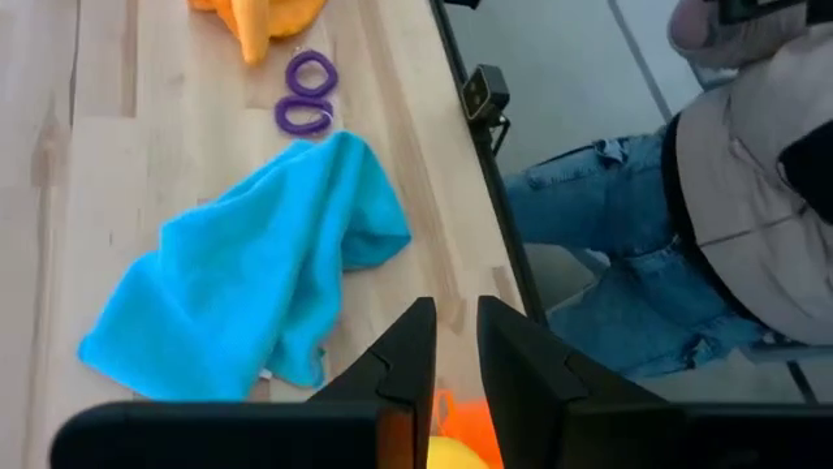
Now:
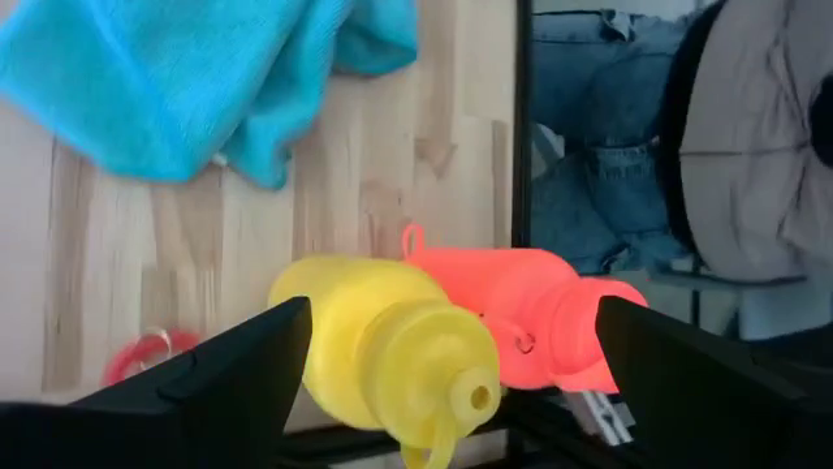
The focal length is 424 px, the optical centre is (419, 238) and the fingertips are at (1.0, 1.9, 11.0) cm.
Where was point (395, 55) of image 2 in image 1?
[393, 243]
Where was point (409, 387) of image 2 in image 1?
out of view
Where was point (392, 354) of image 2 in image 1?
out of view
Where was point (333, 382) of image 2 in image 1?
out of view
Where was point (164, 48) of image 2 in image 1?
[215, 305]
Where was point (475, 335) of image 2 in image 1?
out of view
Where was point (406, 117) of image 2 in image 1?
[415, 288]
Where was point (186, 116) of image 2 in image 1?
[235, 352]
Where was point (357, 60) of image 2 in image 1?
[362, 256]
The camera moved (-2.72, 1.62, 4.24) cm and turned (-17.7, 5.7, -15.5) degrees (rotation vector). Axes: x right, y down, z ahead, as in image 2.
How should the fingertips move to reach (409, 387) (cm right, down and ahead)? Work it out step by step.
Same point in image 1: out of view, so can't triangulate
Depth ≈ 12.5 cm
Right of the camera = (x - centre x) * depth / focal length = (409 - 419) * 12.5 / 424 = -0.3 cm
Down from the camera = (y - centre y) * depth / focal length = (387 - 238) * 12.5 / 424 = 4.4 cm
Offset = (right, down, depth) - fingertips = (-0.3, 4.4, 12.5) - (1.0, 1.9, 11.0) = (-1.3, 2.5, 1.5) cm
Is that point where the fingertips would close? no
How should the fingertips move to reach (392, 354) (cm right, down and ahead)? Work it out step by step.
Same point in image 1: out of view, so can't triangulate
Depth ≈ 12.9 cm
Right of the camera = (x - centre x) * depth / focal length = (392 - 419) * 12.9 / 424 = -0.8 cm
Down from the camera = (y - centre y) * depth / focal length = (354 - 238) * 12.9 / 424 = 3.5 cm
Offset = (right, down, depth) - fingertips = (-0.8, 3.5, 12.9) - (1.0, 1.9, 11.0) = (-1.8, 1.6, 1.9) cm
Is that point where the fingertips would close? no
